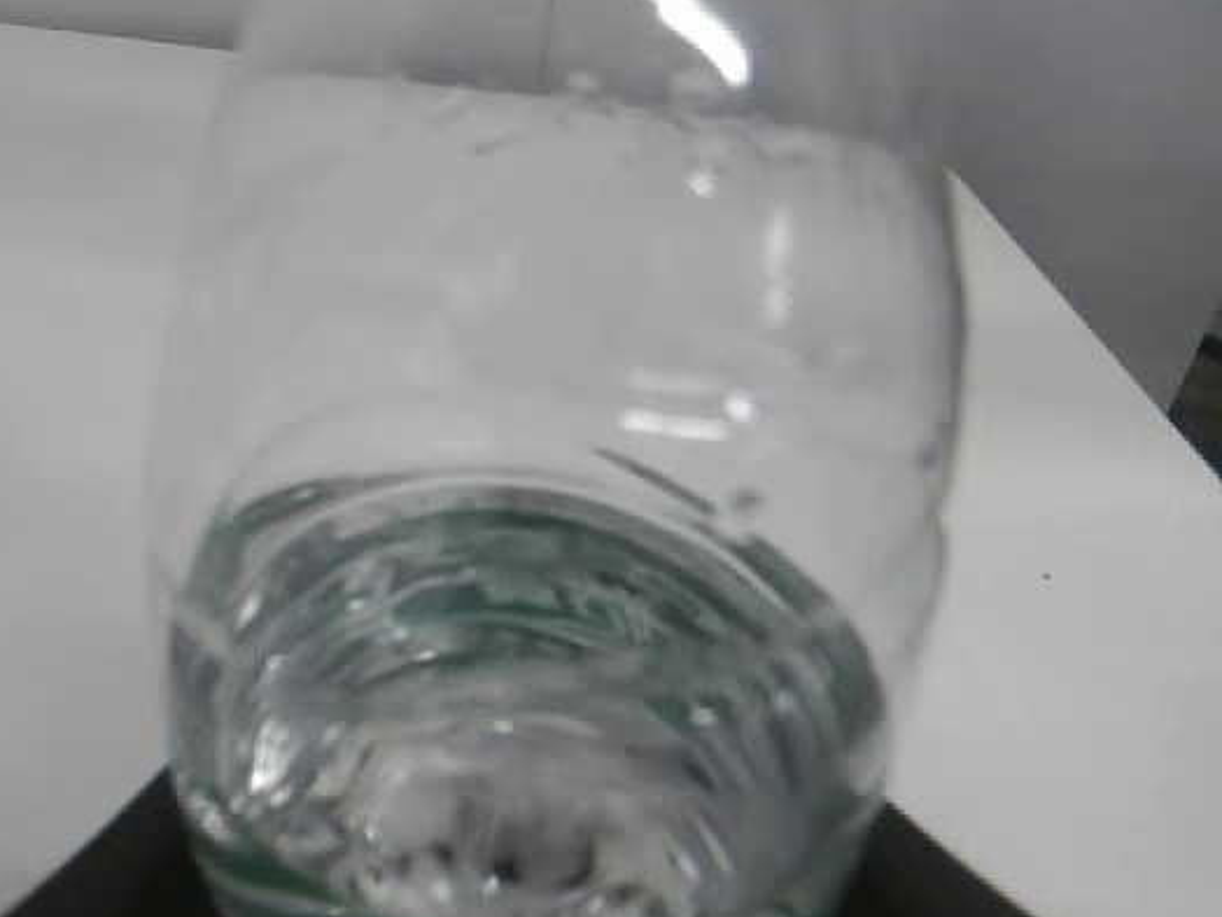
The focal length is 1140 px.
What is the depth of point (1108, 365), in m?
0.365
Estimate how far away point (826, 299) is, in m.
0.390
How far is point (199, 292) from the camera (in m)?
0.355
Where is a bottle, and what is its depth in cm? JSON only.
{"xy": [556, 416], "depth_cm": 30.8}
